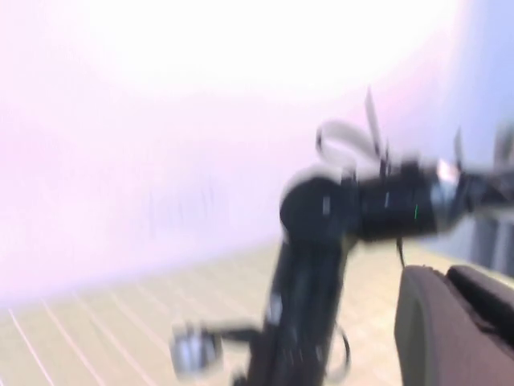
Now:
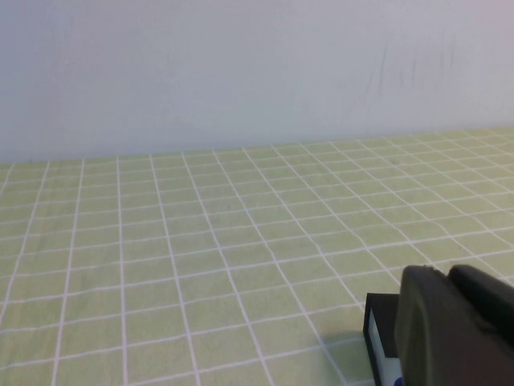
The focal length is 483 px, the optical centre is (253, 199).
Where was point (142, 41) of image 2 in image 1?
out of view
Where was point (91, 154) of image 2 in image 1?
out of view
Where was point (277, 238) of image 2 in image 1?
out of view
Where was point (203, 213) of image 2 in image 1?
out of view
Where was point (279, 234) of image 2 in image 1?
out of view
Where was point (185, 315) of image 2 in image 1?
out of view
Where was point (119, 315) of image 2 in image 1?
out of view
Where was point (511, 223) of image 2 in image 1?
hidden
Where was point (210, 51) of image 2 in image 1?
out of view
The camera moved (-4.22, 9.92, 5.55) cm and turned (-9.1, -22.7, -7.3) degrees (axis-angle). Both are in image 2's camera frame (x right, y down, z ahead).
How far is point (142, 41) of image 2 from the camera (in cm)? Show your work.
Same point in image 1: out of view, so can't triangulate
Depth by eye: about 65.4 cm
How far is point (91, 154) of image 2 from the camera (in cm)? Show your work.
Same point in image 1: out of view, so can't triangulate
Depth by eye: about 71.4 cm
